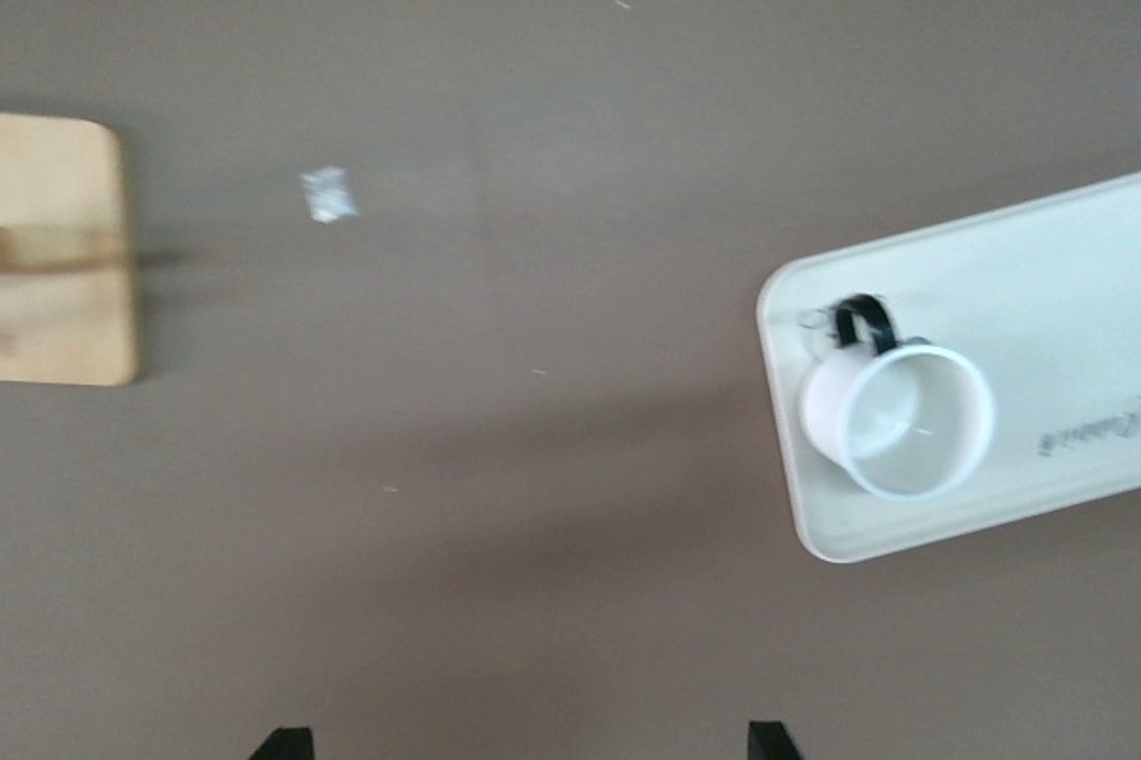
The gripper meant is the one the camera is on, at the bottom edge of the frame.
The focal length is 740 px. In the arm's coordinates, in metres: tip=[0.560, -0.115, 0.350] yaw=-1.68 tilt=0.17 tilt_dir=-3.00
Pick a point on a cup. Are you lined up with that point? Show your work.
Cup: pixel (899, 417)
Going straight down, the gripper lands at: (544, 423)
Error right in the picture ≈ 0.253 m
Error up in the picture ≈ -0.002 m
Picture right, in the arm's axes = (cos(yaw), sin(yaw)) = (cos(-1.68), sin(-1.68)) = (-0.109, -0.994)
Picture up, in the arm's axes = (-sin(yaw), cos(yaw)) = (0.994, -0.109)
Move = error right · picture right + error up · picture up = 0.253 · (-0.109, -0.994) + (-0.002) · (0.994, -0.109) = (-0.030, -0.251) m
Goal = tip + move = (0.560, -0.115) + (-0.030, -0.251) = (0.530, -0.366) m
Length of the move = √((-0.030)² + (-0.251)²) = 0.253 m
Lined up (within 0.02 m)? 0.253 ≥ 0.02, so no
